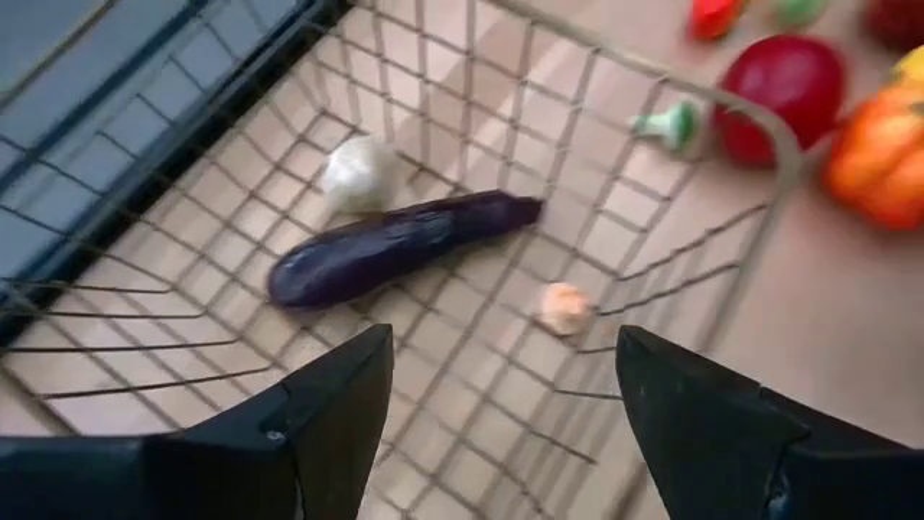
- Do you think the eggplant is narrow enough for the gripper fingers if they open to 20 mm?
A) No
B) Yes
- A
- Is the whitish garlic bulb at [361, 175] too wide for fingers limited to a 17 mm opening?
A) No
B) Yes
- B
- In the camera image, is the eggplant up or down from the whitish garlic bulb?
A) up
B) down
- B
